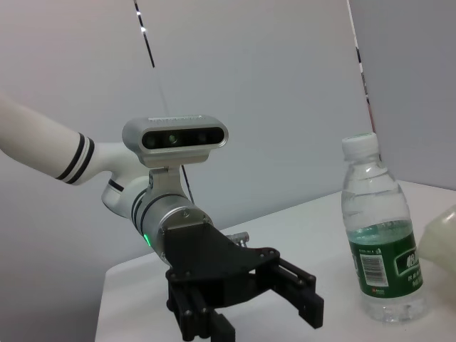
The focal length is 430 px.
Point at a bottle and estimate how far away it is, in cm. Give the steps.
Position in the image: (375, 213)
Edge pixels: (358, 135), (400, 321)
Size in the image = √((400 − 358)² + (321 − 135)²) = 191 px
Real size ≈ 17.7 cm
Distance from the camera = focal length × real size ÷ size in the image = 430 × 17.7 ÷ 191 = 39.8 cm
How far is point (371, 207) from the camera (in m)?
0.391
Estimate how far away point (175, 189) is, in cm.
42.2
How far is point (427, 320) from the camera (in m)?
0.403
